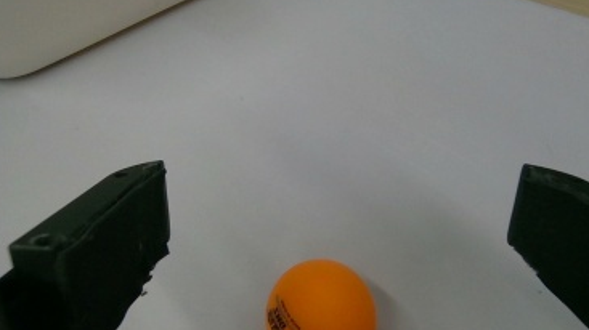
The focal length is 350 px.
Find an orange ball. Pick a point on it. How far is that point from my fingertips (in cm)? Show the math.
Where the fingertips would meet: pixel (330, 165), depth: about 11.2 cm
Orange ball: pixel (321, 303), depth: about 11.4 cm
Ahead = object depth - fingertip depth = 11.4 - 11.2 = 0.2 cm
Right of the fingertips: about -0.3 cm
Down from the fingertips: about 4.5 cm
Straight-line distance = sqrt(ahead^2 + right^2 + down^2) = sqrt(0.2^2 + (-0.3)^2 + 4.5^2) = 4.5 cm
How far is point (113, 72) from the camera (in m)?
0.253
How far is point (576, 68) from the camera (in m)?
0.231
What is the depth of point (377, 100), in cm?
22.3
